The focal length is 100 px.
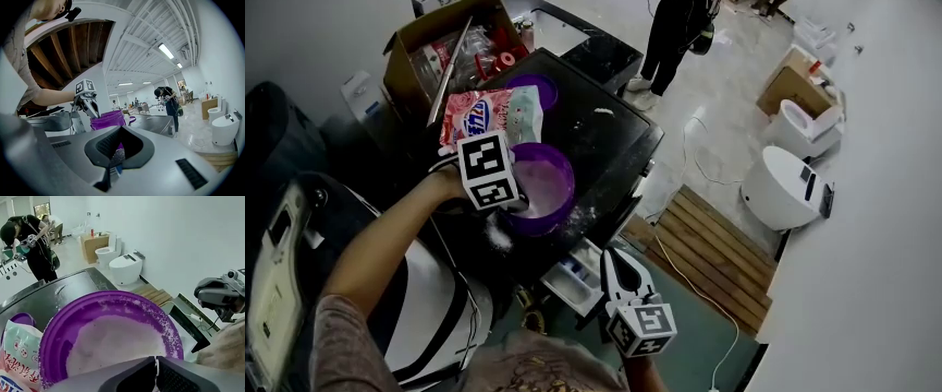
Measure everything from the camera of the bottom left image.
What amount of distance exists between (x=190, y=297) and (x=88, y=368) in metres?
1.55

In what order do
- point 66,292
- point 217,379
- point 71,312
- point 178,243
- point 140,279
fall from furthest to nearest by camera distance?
point 140,279, point 178,243, point 66,292, point 71,312, point 217,379

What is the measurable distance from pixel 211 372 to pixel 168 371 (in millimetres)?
38

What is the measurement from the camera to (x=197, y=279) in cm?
110.3

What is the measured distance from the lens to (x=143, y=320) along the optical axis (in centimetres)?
15.7

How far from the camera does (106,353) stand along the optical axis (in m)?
0.15

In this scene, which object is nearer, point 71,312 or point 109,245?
point 71,312

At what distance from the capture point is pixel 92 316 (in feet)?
0.55

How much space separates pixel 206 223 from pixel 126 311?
141.6 cm

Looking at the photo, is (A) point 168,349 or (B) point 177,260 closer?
(A) point 168,349

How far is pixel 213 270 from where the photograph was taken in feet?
2.90

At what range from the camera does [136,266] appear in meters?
1.91

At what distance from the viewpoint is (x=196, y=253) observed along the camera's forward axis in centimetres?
101.9

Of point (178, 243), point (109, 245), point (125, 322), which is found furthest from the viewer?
point (109, 245)

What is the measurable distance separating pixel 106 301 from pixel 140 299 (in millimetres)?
52

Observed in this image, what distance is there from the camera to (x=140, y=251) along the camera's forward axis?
196.3 cm

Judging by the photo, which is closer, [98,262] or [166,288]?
[166,288]

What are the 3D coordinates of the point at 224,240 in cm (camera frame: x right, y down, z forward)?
(103.5, -64.3, 68.1)

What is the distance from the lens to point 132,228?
1923mm

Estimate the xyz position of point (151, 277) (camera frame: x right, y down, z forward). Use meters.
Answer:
(0.550, -0.328, 1.900)

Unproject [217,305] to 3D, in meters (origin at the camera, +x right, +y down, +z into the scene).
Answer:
(0.228, 0.023, 0.170)

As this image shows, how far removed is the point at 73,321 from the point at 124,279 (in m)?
1.90

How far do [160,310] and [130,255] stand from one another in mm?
2116
